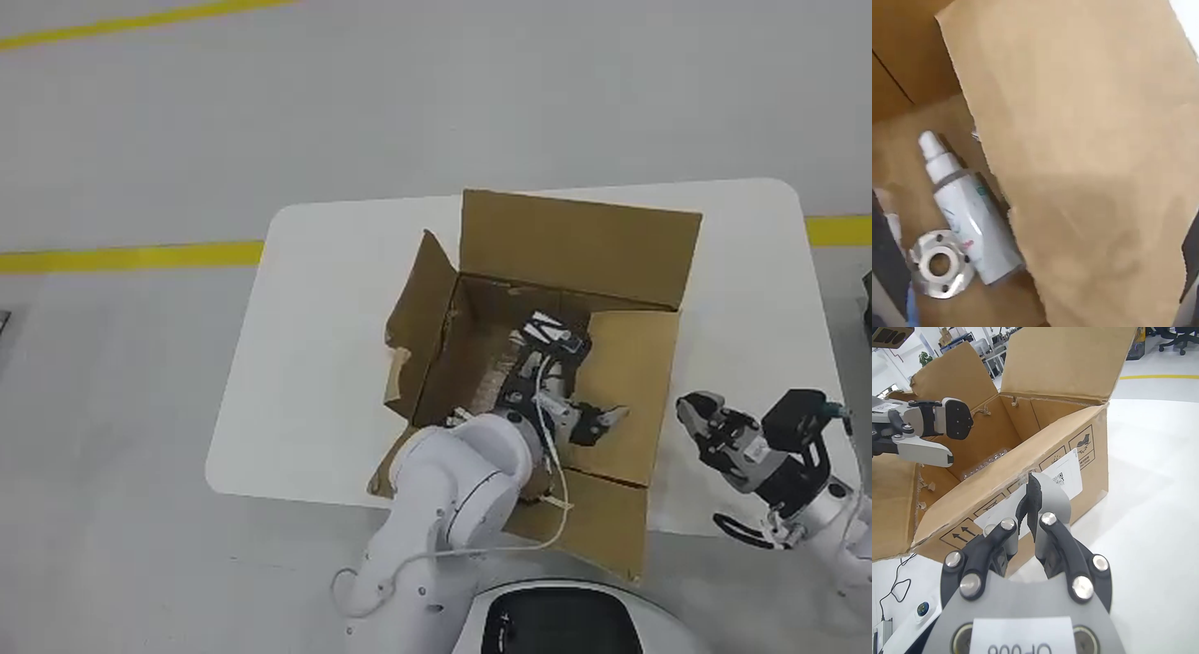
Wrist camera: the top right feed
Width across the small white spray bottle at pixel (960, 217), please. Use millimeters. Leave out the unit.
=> 39
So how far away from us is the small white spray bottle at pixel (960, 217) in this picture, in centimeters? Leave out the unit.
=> 26.5
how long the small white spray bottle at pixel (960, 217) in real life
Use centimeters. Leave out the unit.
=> 13.6
